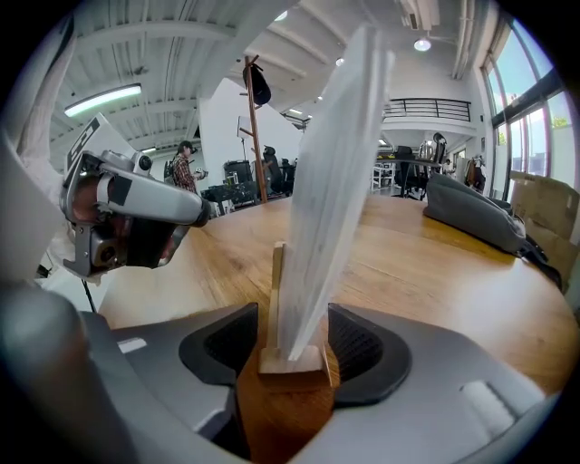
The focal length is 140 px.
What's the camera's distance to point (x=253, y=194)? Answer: Approximately 154.8 centimeters.
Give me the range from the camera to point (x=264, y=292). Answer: 15.1 centimeters from the camera.
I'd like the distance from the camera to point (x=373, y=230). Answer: 26.4 centimeters, roughly.
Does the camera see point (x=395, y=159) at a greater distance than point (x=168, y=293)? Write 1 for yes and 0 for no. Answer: 1
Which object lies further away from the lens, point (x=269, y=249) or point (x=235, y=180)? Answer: Probably point (x=235, y=180).
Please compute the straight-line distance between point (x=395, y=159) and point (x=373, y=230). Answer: The distance is about 153.0 centimeters.
